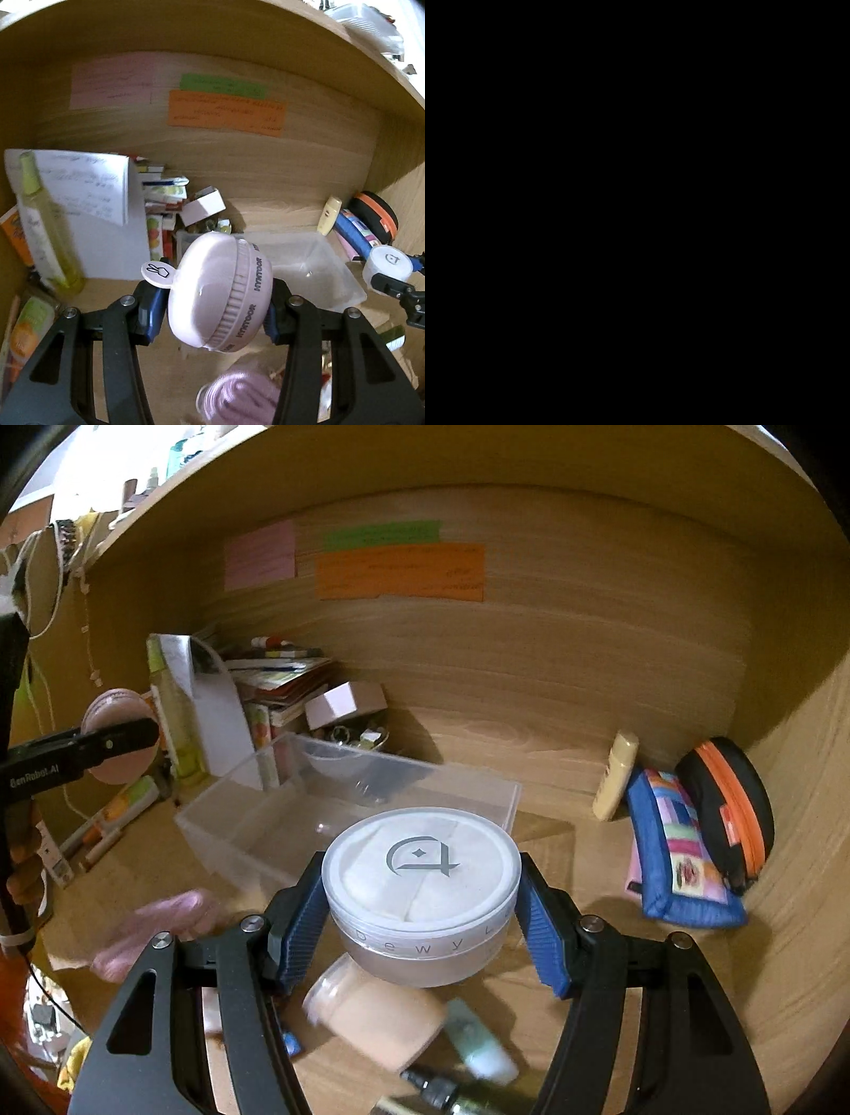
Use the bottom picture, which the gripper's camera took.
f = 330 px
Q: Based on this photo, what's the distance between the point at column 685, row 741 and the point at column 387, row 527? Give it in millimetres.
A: Roughly 412 mm
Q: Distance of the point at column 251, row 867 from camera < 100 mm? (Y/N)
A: N
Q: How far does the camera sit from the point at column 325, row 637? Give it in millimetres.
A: Roughly 382 mm
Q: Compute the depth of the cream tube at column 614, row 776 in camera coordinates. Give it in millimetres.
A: Roughly 298 mm
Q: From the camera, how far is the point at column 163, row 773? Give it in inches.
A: Roughly 15.8 in
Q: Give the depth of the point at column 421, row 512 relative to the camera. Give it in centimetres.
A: Roughly 26.2 cm
